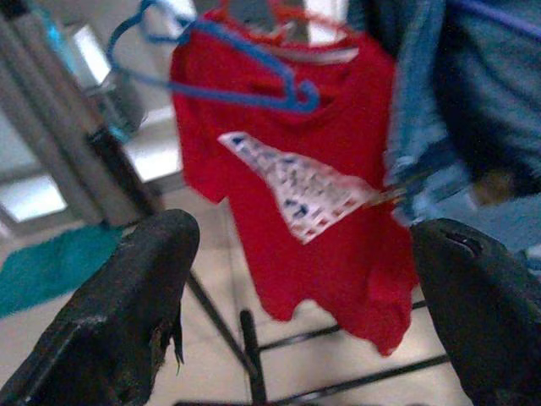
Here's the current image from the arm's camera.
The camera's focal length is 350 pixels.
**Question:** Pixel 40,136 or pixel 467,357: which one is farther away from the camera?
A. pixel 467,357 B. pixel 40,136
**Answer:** B

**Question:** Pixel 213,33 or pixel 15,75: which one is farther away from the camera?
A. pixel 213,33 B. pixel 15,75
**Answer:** B

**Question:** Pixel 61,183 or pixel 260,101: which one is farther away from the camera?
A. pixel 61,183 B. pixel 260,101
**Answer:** A

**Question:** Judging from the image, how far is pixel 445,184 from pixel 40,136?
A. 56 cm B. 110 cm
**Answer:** B

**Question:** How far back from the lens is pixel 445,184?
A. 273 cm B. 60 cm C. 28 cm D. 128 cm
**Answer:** C

